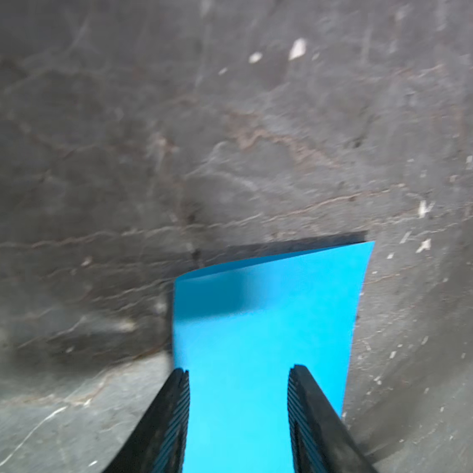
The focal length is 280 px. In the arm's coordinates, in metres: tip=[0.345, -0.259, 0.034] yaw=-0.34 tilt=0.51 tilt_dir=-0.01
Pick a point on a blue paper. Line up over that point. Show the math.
Blue paper: pixel (264, 327)
Where the gripper would land: (211, 346)
Gap right in the image ≈ 0.025 m
Gap up in the image ≈ 0.000 m
Image right, in the arm's axes = (cos(yaw), sin(yaw)) = (cos(-0.34), sin(-0.34)) = (0.943, -0.333)
Image up, in the arm's axes = (-sin(yaw), cos(yaw)) = (0.333, 0.943)
Move = gap right × image right + gap up × image up = 0.025 × (0.943, -0.333) + 0.000 × (0.333, 0.943) = (0.024, -0.008) m
Target = tip + move = (0.345, -0.259) + (0.024, -0.008) = (0.369, -0.267) m
Distance to move = √(0.024² + (-0.008)²) = 0.025 m
Lined up to begin with (within 0.02 m)? 0.025 ≥ 0.02, so no
